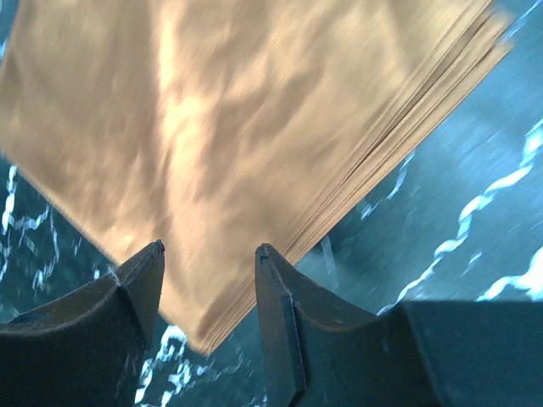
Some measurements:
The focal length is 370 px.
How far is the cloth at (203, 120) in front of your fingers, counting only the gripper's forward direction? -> Moving straight along its axis, the tool tip reaches the level of the cloth at (203, 120) after 0.095 meters.
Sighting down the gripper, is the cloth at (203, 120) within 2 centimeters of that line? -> yep
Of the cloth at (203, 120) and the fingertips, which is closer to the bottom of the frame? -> The fingertips are closer to the bottom edge than the cloth at (203, 120).
